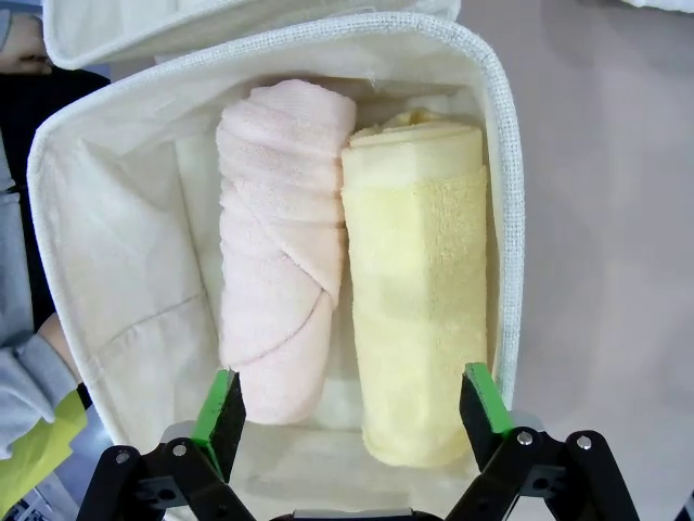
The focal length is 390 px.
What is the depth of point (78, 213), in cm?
17.8
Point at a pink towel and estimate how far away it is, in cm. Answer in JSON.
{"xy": [280, 138], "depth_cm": 19.2}
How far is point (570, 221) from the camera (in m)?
0.238
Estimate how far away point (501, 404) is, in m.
0.113
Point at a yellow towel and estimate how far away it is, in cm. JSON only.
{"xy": [415, 173], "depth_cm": 17.3}
